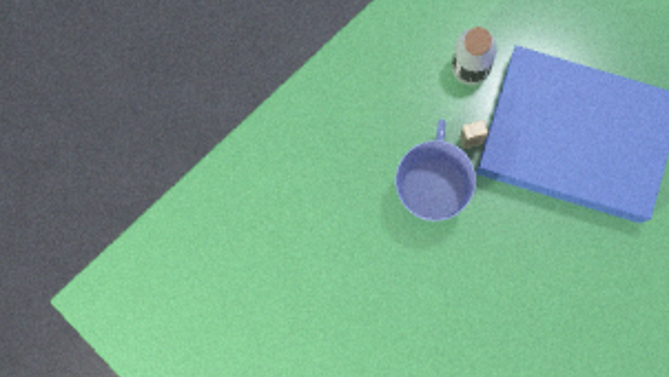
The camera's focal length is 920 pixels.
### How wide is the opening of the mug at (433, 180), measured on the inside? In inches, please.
3.5 inches

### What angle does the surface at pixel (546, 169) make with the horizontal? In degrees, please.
0 degrees

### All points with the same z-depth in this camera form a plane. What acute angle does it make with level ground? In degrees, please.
9 degrees

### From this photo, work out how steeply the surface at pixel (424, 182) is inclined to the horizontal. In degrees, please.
0 degrees

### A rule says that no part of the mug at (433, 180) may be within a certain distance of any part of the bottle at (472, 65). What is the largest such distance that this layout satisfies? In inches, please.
2.4 inches

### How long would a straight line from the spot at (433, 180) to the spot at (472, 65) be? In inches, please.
6.0 inches

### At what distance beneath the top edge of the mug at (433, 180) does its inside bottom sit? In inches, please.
3.1 inches

